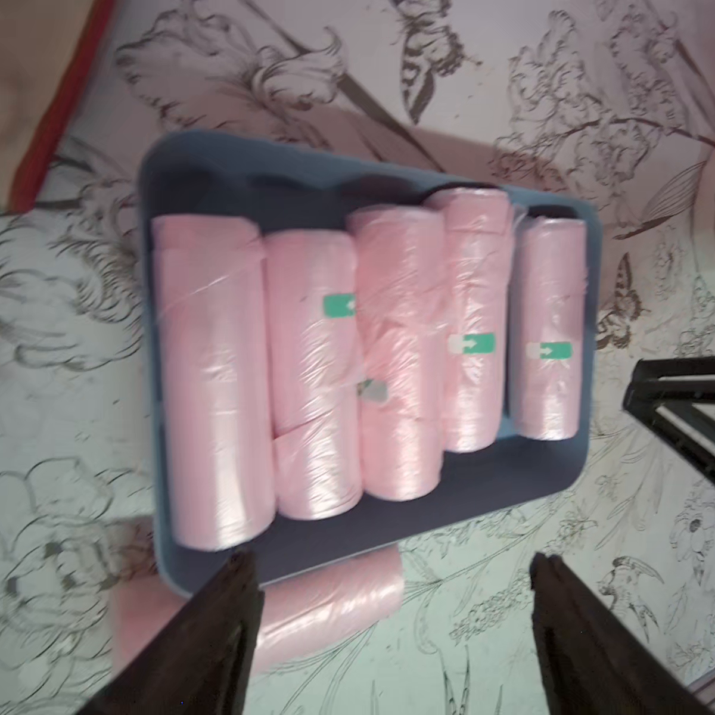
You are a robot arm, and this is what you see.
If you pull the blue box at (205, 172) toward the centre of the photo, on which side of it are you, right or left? right
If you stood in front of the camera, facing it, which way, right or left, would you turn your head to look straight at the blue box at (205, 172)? right
